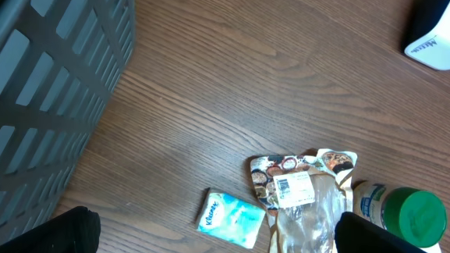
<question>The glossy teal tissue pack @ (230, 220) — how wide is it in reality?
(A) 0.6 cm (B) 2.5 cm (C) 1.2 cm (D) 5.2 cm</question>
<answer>(D)</answer>
